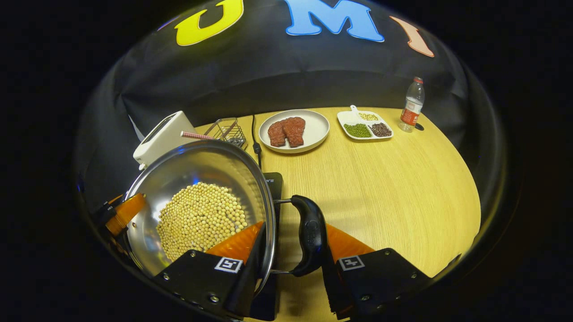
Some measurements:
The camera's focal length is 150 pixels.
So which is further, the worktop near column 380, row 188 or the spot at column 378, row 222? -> worktop near column 380, row 188
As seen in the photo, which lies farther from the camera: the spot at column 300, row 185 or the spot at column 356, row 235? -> spot at column 300, row 185
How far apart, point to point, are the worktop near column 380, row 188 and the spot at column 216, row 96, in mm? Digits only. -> 627
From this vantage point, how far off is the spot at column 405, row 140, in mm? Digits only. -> 337
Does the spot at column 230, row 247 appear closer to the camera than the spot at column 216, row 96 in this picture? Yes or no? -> Yes.
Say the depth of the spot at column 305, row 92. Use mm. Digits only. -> 461
